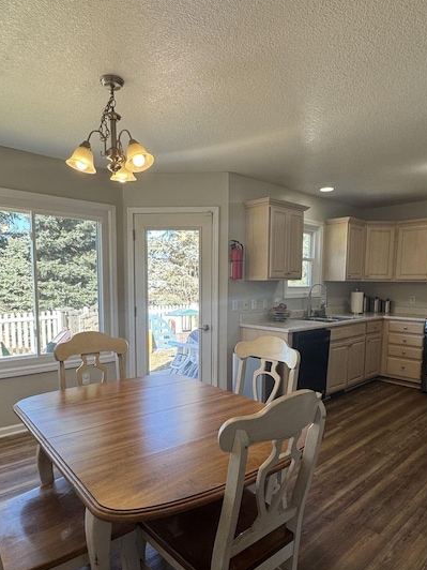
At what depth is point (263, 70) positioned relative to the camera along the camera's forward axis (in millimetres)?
2042

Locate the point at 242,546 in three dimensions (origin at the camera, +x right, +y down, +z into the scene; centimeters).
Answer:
(9, 86, 110)

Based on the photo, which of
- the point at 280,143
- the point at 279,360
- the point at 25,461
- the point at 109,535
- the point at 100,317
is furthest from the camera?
the point at 100,317

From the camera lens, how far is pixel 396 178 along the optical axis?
4.19 metres

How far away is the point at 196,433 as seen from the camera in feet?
4.94

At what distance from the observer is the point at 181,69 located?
2.02m

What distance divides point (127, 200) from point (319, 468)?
3041 mm

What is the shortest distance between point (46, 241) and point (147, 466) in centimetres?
273

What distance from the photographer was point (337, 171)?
12.9ft

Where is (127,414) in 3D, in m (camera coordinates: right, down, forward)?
(-0.43, 0.65, 1.72)

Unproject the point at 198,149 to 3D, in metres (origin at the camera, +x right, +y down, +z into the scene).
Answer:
(-0.14, -1.13, 3.23)

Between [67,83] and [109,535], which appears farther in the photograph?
[67,83]

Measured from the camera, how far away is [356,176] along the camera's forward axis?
4102 mm

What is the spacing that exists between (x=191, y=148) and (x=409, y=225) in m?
3.49

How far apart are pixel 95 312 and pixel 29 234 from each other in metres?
0.96

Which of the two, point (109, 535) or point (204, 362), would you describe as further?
point (204, 362)

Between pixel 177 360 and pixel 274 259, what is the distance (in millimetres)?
1514

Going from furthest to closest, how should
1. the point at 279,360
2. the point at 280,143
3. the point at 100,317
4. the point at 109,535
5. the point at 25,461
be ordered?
the point at 100,317 → the point at 280,143 → the point at 25,461 → the point at 279,360 → the point at 109,535

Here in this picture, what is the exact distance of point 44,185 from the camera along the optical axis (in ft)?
10.9

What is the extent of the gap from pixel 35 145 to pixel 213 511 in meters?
3.07

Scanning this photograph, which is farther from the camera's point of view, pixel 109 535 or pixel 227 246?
pixel 227 246

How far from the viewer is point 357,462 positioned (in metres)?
2.74

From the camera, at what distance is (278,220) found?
13.0 feet
